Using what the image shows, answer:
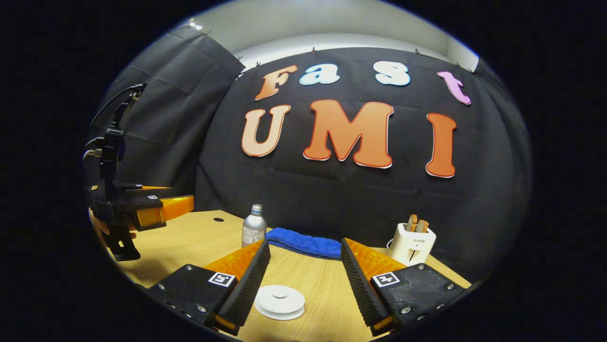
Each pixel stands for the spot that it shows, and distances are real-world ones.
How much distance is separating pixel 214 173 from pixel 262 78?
852 millimetres

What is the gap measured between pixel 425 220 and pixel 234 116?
49.33 inches

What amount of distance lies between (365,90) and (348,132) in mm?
272

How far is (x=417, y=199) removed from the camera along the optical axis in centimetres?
46.2

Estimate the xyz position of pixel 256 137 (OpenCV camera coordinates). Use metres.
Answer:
(-0.268, -0.230, 0.787)

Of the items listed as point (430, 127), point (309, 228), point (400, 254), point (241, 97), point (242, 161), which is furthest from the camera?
point (241, 97)

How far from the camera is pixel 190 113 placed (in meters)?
0.694

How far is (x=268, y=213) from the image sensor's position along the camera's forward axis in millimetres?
711

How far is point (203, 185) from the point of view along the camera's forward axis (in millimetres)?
819

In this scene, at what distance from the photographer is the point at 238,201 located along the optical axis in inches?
30.17

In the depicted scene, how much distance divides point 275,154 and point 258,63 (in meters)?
1.078

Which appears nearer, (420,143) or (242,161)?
(420,143)

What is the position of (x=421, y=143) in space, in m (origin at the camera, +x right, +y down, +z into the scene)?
(0.449, -0.136, 0.450)

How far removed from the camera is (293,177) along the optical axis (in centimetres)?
67.7

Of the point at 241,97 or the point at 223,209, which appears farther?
the point at 241,97

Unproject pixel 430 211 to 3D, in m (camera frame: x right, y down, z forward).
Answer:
(0.498, 0.166, 0.433)

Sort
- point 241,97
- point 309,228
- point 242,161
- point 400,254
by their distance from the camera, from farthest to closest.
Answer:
point 241,97
point 242,161
point 309,228
point 400,254

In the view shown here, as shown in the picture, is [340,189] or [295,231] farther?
[295,231]

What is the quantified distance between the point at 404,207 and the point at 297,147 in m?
0.550

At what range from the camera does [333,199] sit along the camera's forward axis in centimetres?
60.4

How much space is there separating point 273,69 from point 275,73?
0.301 ft

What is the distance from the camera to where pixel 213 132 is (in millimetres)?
903

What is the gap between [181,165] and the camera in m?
0.698
